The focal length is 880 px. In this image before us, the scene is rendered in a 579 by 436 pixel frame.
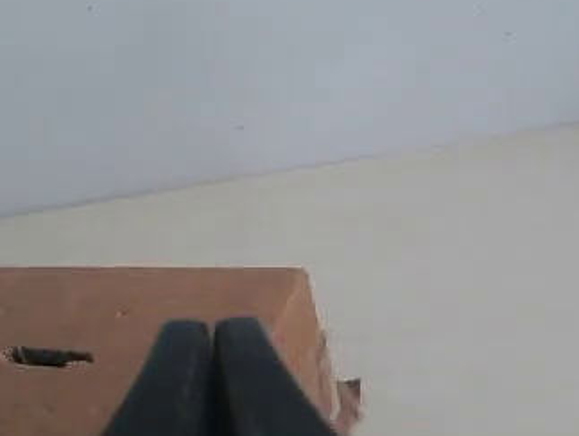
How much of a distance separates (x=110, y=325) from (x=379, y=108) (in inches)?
14.81

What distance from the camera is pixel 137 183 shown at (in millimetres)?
730

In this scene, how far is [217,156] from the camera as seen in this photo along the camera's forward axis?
71.6 centimetres

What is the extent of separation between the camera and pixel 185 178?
72.7cm

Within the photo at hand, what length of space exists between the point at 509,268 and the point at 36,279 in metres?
0.28

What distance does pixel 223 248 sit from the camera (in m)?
0.62

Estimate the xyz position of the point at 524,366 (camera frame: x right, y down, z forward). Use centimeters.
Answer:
(11.4, 7.2, 46.1)

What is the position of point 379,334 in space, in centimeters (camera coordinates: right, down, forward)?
(4.9, 6.4, 50.7)

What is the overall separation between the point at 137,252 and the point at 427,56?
261mm

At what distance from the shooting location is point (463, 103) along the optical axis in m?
0.69

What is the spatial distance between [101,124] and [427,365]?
35.2 cm

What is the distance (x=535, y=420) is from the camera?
1.407ft

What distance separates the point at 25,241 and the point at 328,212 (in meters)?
0.25

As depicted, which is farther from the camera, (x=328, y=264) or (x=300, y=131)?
(x=300, y=131)

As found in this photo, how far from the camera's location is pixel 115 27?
663 millimetres

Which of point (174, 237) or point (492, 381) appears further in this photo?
point (174, 237)

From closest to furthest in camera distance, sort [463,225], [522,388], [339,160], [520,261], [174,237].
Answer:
[522,388]
[520,261]
[463,225]
[174,237]
[339,160]

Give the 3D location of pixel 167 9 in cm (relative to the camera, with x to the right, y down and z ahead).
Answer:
(-9.2, -15.7, 65.4)

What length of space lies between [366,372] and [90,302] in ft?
0.54

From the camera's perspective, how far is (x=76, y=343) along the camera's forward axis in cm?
36.1

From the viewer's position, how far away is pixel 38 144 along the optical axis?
2.346 feet

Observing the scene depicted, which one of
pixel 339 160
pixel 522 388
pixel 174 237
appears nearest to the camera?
pixel 522 388

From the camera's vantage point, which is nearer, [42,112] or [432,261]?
[432,261]
